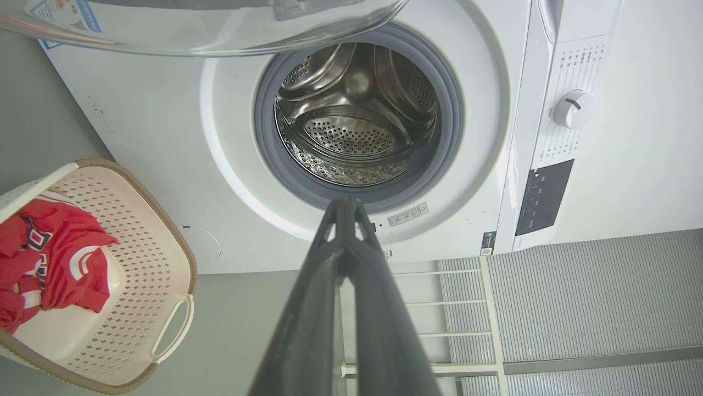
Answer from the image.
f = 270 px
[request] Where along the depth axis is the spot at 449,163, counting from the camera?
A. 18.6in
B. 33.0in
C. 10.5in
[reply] A. 18.6in
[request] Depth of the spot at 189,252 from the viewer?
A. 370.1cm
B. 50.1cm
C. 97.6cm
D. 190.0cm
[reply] B. 50.1cm
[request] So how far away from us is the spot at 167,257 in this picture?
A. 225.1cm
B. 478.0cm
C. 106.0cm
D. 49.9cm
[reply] D. 49.9cm
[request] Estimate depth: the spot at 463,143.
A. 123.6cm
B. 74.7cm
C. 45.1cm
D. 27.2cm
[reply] C. 45.1cm
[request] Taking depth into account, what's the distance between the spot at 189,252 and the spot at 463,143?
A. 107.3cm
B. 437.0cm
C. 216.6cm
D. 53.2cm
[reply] D. 53.2cm
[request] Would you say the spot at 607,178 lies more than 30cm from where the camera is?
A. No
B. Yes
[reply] B. Yes
